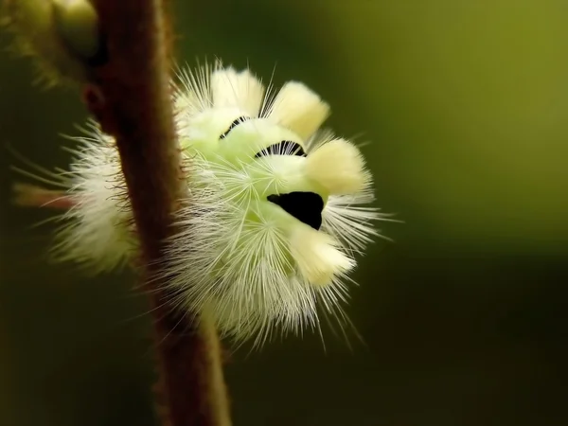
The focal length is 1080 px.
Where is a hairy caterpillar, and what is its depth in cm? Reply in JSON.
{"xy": [238, 206], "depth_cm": 6.4}
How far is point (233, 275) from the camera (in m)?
0.064
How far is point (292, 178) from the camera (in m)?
0.064
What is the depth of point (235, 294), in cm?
6.4
